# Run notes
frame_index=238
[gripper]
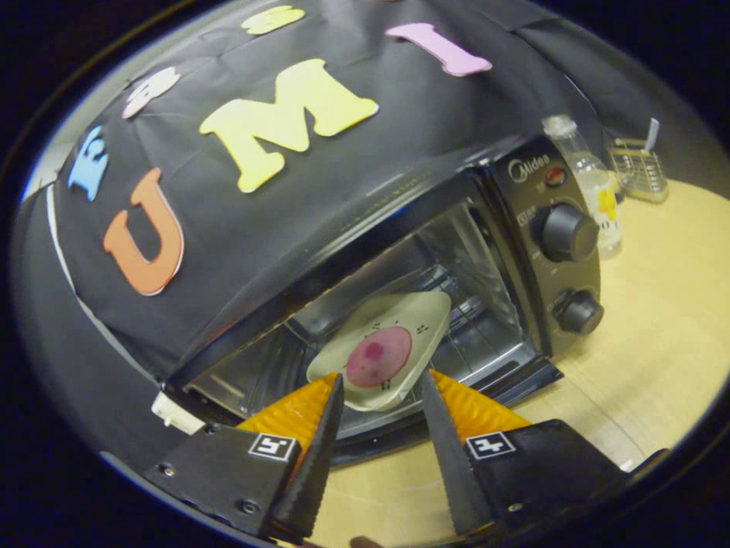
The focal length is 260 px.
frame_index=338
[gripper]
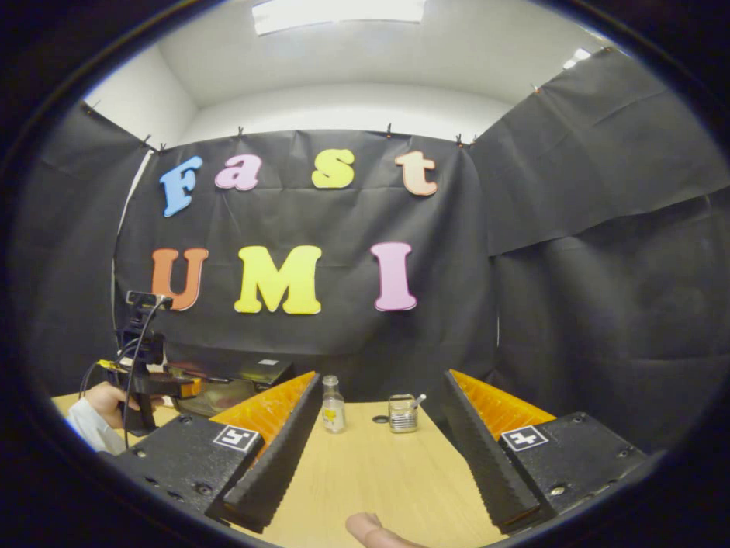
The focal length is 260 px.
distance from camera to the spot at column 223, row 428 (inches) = 2.7
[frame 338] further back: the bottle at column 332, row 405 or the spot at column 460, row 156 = spot at column 460, row 156
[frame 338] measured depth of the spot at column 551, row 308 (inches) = 27.6
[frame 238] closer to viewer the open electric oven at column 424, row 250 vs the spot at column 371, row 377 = spot at column 371, row 377
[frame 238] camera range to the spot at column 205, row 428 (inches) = 2.5
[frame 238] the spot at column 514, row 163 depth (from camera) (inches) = 3.8
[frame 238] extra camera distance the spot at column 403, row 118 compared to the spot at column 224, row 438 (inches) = 16.5
